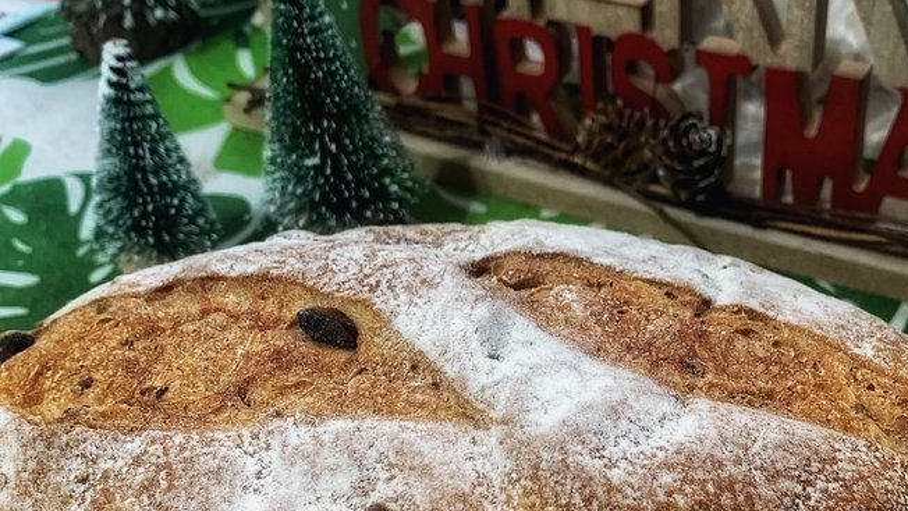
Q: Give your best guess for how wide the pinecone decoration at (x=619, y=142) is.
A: 1.0in.
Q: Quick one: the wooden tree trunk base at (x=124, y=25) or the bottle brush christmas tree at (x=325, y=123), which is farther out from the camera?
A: The wooden tree trunk base.
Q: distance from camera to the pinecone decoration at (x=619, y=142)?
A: 20.5in.
